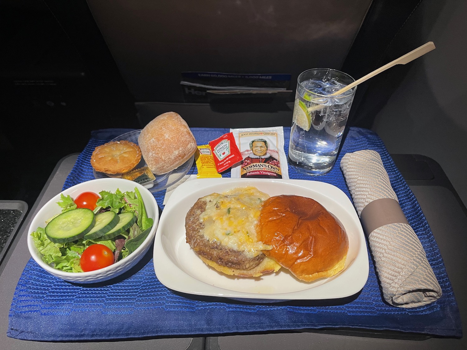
The rolled napkin — how wide is it in reality? No need to be exact.
Close to 4 cm.
Check whether the width of the drinking glass is under 2.6 cm.
No.
Find the bigger object: the white ceramic dish near (266, 286) or the drinking glass.
Larger one: the white ceramic dish.
